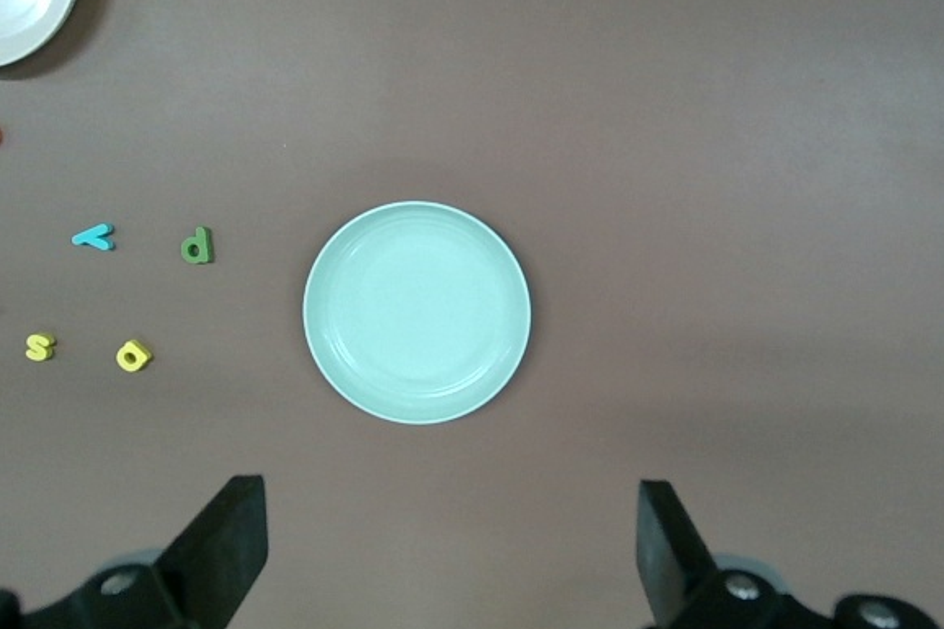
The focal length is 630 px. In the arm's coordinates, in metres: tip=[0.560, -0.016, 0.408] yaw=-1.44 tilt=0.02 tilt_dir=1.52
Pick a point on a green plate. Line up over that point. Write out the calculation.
Green plate: at (417, 314)
Going straight down, the gripper lands at: (489, 279)
Offset right in the image: about -0.066 m
Offset up in the image: about -0.031 m
Image right, in the arm's axes = (cos(yaw), sin(yaw)) = (cos(-1.44), sin(-1.44)) = (0.130, -0.991)
Image up, in the arm's axes = (-sin(yaw), cos(yaw)) = (0.991, 0.130)
Move = offset right * image right + offset up * image up = -0.066 * (0.130, -0.991) + (-0.031) * (0.991, 0.130) = (-0.039, 0.061) m
Goal = tip + move = (0.560, -0.016) + (-0.039, 0.061) = (0.521, 0.045) m
Distance to move = sqrt((-0.039)^2 + 0.061^2) = 0.072 m
Lined up before moving (within 0.02 m)? 0.072 >= 0.02, so no
